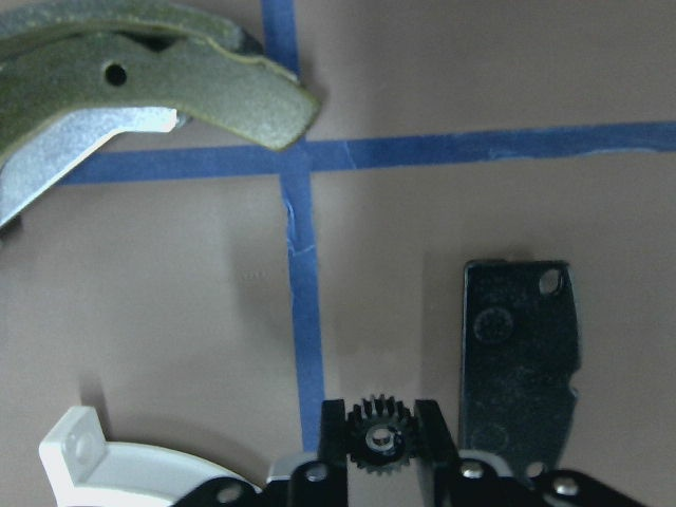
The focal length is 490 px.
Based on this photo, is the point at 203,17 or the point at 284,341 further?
the point at 284,341

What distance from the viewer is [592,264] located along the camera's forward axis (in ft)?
0.56

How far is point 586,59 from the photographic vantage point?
15.4cm

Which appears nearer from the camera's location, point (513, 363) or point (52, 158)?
point (52, 158)

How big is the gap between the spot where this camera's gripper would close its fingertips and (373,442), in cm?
2.8

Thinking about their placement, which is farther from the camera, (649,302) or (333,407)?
(649,302)

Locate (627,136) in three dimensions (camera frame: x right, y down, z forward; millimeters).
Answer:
(94, -39, 160)

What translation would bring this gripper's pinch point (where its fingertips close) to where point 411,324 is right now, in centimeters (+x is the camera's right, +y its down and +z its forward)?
(1.3, -3.2, 1.8)

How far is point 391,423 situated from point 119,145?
12.3 cm

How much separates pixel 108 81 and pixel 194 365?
0.331 feet

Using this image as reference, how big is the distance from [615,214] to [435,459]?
0.11 meters

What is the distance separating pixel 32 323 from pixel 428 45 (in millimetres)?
168

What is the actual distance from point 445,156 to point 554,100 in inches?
1.51

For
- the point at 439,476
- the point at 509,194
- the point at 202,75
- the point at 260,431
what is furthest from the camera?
the point at 260,431

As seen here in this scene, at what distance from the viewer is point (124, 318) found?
177 millimetres

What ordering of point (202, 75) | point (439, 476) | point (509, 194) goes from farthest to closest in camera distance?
point (509, 194) > point (202, 75) > point (439, 476)

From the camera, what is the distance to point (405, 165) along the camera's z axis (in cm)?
16.3

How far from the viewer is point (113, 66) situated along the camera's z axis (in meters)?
0.14

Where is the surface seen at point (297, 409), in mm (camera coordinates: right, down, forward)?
(-17, 59, 187)

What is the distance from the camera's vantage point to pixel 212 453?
19.2cm

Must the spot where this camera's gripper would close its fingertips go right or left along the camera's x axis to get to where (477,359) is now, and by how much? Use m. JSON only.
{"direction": "right", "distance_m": 0.035}

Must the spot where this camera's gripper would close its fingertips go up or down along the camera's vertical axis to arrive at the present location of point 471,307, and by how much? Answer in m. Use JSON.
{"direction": "up", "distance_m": 0.040}

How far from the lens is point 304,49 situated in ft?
0.50

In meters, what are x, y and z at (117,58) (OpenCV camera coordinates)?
(-0.062, -0.055, 0.135)

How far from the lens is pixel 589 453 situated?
19.3 centimetres

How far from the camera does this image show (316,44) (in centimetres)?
15.3

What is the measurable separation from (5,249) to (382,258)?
131 millimetres
